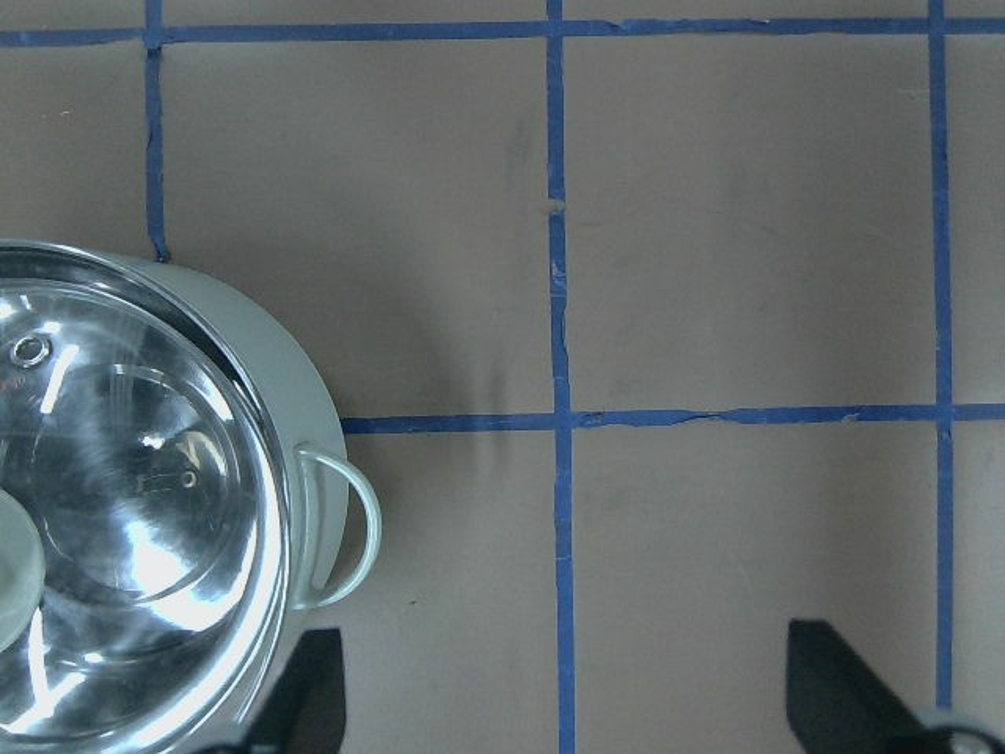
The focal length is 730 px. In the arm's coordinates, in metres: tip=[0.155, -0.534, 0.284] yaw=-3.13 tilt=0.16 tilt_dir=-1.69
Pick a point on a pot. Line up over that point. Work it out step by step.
Pot: pixel (176, 472)
Where the gripper would land: (518, 493)
Offset right in the picture ≈ -0.191 m
Offset up in the picture ≈ 0.021 m
Picture right, in the arm's axes = (cos(yaw), sin(yaw)) = (cos(-3.13), sin(-3.13)) = (-1.000, -0.012)
Picture up, in the arm's axes = (-sin(yaw), cos(yaw)) = (0.012, -1.000)
Move = offset right · picture right + offset up · picture up = -0.191 · (-1.000, -0.012) + 0.021 · (0.012, -1.000) = (0.191, -0.019) m
Target = tip + move = (0.155, -0.534) + (0.191, -0.019) = (0.346, -0.553) m
Distance to move = √(0.191² + (-0.019)²) = 0.192 m
Lined up before the move (within 0.02 m)? 0.192 ≥ 0.02, so no
